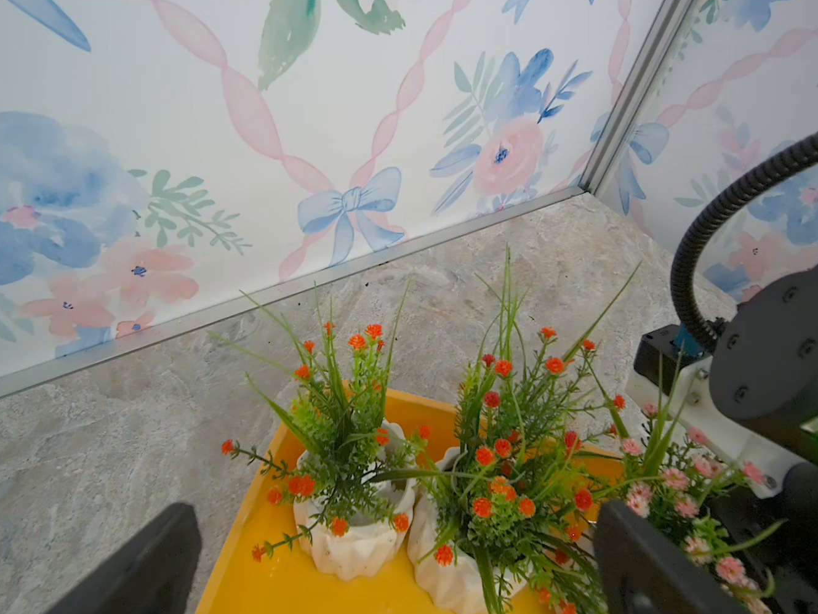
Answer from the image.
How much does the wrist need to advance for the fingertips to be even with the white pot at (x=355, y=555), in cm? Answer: 10.4 centimetres in the pointing direction.
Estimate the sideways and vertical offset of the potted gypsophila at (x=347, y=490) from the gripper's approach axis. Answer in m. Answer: Move 0.030 metres to the left and 0.123 metres down.
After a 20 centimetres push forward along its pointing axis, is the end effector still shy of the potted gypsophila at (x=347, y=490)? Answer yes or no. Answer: no
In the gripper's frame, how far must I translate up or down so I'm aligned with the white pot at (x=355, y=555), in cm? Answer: The up/down move of the end effector in its own frame that lines it up with the white pot at (x=355, y=555) is 18.2 centimetres down.
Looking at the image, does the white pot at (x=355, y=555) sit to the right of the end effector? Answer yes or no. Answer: no
